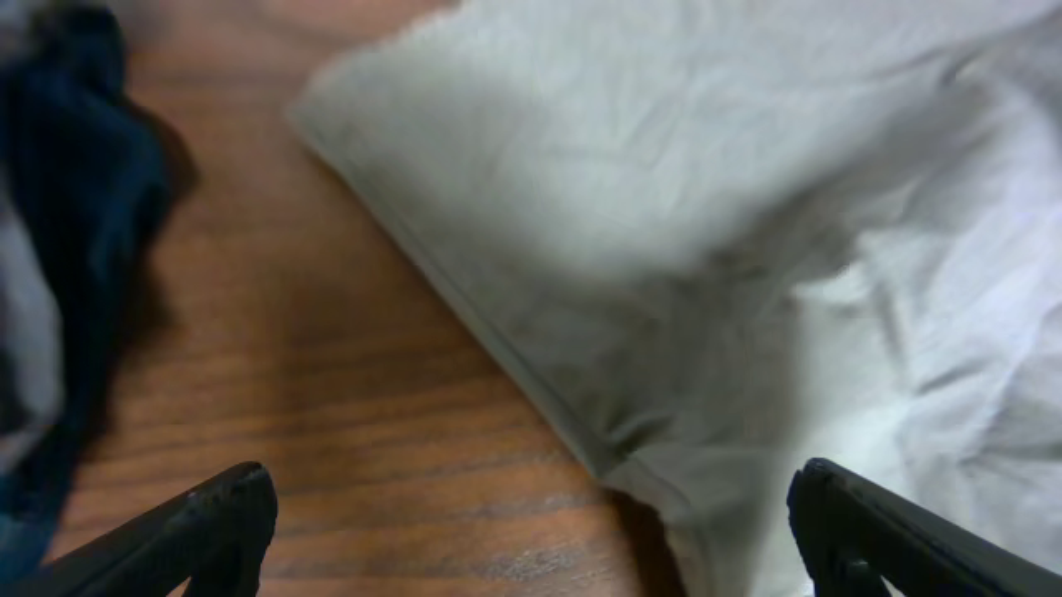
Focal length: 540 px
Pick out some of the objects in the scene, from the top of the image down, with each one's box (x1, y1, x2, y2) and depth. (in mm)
light gray cloth: [292, 0, 1062, 595]; 224 mm
dark blue cloth: [0, 8, 171, 585]; 171 mm
light gray cloth: [0, 177, 63, 474]; 130 mm

